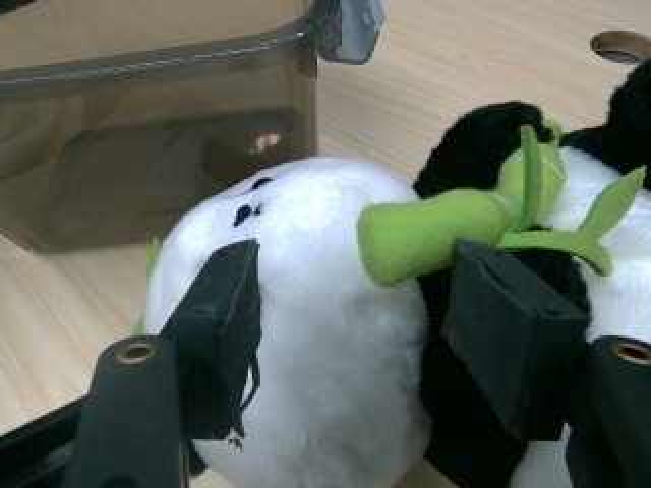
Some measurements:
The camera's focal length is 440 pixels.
Tell me the distance from the viewpoint to pixel (x=222, y=364). I need it in centimeters. Round it.
7

Tell me the distance from the viewpoint to the panda plush at (x=324, y=306). I need it in centimeters. Round it.
10

Tell me the distance from the viewpoint to pixel (x=523, y=236). I need it in centimeters. Round it.
10

Tell me the distance from the viewpoint to pixel (x=344, y=102). I need it in centimeters. Round it.
35

Tell me the distance from the viewpoint to pixel (x=43, y=184). I need it in centimeters. Round it.
22

Tell me the distance from the viewpoint to pixel (x=218, y=210). I need it in centimeters. Round it.
13

Is the distance from the camera to pixel (x=39, y=362) smaller than the distance from the camera to pixel (x=450, y=25)? True or false?
true

